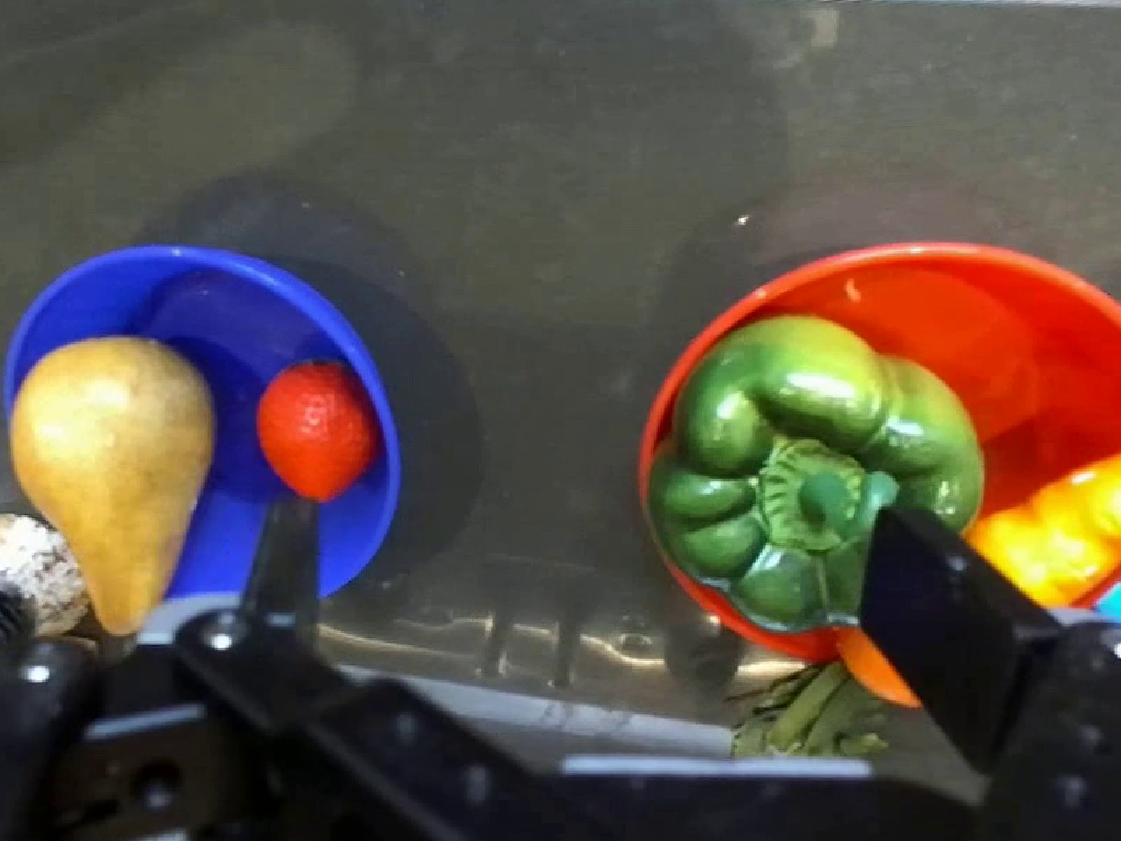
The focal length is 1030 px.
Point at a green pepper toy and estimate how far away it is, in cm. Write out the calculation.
Position in the image: (821, 433)
Edges: (722, 591), (898, 357)
Size in the image = √((898 − 722)² + (591 − 357)²) = 293 px
Real size ≈ 7.7 cm
Distance = focal length × real size / size in the image = 1030 × 7.7 / 293 = 27.1 cm
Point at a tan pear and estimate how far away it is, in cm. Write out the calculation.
Position in the image: (112, 415)
Edges: (11, 447), (193, 507)
Size in the image = √((193 − 11)² + (507 − 447)²) = 192 px
Real size ≈ 6.0 cm
Distance = focal length × real size / size in the image = 1030 × 6.0 / 192 = 32.2 cm
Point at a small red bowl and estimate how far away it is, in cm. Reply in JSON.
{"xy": [1039, 349], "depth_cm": 30.4}
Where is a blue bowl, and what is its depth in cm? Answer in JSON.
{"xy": [206, 301], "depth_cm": 35.9}
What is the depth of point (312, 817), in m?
0.095
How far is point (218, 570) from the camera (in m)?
0.382
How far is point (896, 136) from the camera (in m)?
0.289
